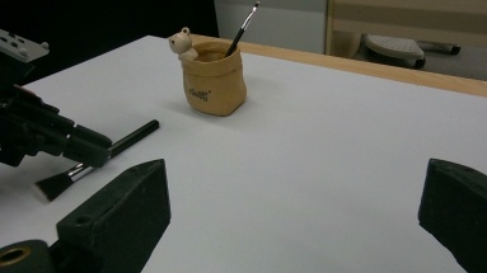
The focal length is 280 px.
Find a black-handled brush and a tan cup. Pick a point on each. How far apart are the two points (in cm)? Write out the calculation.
Black-handled brush: pixel (51, 187), depth: about 27.6 cm
Tan cup: pixel (214, 84), depth: about 34.0 cm
Gap across the image: about 19.3 cm
Depth gap = 34.0 - 27.6 = 6.4 cm
Straight-line distance = sqrt(gap across the image^2 + depth gap^2) = sqrt(19.3^2 + 6.4^2) = 20.3 cm
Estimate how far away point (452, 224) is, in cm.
7.9
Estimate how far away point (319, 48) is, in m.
1.542
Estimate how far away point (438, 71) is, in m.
1.714
